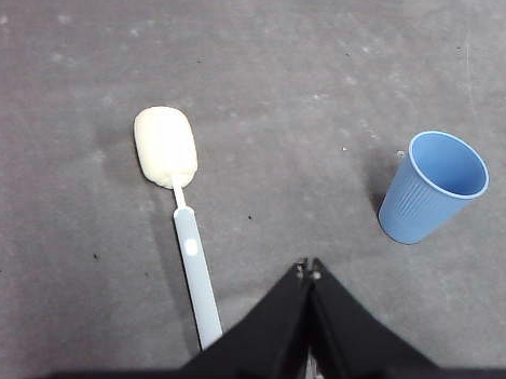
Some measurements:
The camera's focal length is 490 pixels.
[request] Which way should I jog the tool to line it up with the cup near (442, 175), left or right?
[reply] right
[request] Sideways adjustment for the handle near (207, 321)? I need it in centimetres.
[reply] 8.3 left
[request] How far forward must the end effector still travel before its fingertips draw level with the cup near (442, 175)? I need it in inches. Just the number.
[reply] 14.4
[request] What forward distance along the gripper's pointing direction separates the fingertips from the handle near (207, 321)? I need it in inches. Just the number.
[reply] 8.8
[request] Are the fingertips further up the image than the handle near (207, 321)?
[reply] yes
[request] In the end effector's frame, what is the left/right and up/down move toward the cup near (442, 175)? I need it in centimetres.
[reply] 14.1 right, 10.6 down
